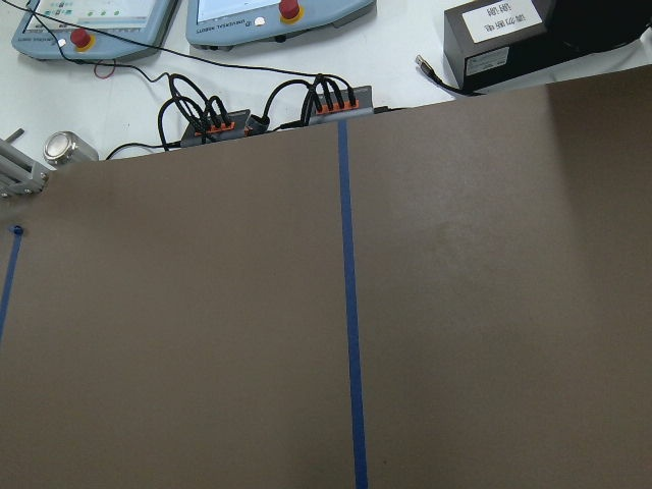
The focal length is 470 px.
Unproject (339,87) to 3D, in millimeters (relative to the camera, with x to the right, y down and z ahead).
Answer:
(17, -216, 653)

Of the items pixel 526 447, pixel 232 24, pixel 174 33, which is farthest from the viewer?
pixel 174 33

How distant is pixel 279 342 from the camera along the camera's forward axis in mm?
449

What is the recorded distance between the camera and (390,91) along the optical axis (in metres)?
0.639

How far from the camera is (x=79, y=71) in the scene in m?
0.799

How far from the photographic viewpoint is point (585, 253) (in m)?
0.416

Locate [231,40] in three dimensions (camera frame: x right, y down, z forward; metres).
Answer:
(-0.143, -0.303, 0.704)

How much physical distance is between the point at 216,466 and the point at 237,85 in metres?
0.522

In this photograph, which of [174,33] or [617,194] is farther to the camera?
[174,33]

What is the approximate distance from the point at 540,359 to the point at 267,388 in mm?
241

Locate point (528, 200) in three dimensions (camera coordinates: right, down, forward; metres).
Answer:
(0.189, -0.040, 0.443)

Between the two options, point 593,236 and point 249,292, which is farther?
point 249,292

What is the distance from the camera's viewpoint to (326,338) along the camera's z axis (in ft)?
1.446

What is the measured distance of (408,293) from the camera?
0.438 m

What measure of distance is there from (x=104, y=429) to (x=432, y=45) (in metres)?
0.612

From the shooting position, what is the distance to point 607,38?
0.560 meters

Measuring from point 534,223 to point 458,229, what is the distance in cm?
6.7

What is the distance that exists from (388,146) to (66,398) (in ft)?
1.379

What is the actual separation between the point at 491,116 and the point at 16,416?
1.894ft

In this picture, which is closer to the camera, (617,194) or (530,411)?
(530,411)

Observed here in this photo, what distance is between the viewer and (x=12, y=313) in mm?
529

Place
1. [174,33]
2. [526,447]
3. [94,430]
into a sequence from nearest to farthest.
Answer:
[526,447]
[94,430]
[174,33]

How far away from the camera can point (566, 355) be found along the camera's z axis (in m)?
0.391
